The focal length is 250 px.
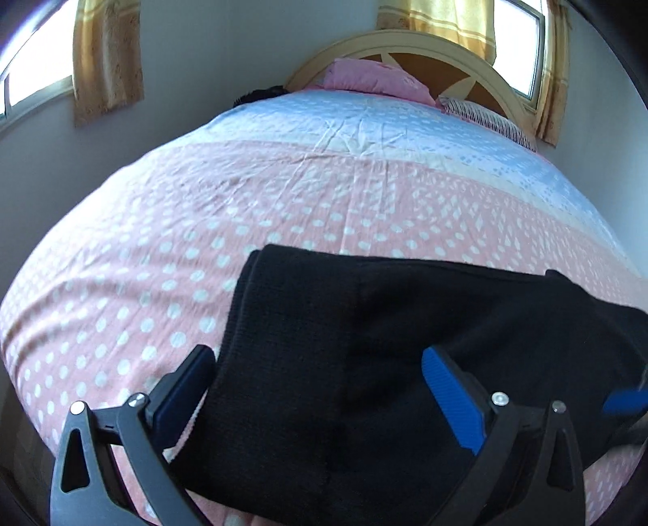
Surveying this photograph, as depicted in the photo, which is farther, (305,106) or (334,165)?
(305,106)

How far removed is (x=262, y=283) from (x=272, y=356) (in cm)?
3.4

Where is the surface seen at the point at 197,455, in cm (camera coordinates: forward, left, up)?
(7.0, 4.7, -7.1)

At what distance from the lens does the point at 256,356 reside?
95mm

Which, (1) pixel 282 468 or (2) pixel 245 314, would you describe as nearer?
(1) pixel 282 468

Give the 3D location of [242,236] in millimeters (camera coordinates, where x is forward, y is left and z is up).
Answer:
(168, 52, 28)

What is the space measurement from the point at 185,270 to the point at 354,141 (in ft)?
1.055

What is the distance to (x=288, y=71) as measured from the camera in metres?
1.311

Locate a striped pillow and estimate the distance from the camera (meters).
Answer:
(486, 115), 0.965 meters

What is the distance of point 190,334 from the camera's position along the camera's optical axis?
0.116m

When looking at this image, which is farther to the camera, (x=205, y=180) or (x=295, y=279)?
(x=205, y=180)

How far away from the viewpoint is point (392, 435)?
80 mm

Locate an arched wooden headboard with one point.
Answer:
(405, 44)

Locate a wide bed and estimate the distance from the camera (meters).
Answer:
[283, 194], 0.213 meters

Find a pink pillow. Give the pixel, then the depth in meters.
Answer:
(364, 77), 0.938 meters

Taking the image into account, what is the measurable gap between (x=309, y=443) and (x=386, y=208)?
19.0 cm

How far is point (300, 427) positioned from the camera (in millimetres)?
78

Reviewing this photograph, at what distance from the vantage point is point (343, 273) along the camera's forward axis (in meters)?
0.118

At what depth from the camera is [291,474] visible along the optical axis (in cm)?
6.6

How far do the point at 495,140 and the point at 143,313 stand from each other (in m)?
1.129

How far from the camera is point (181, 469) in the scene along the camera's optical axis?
0.066 meters
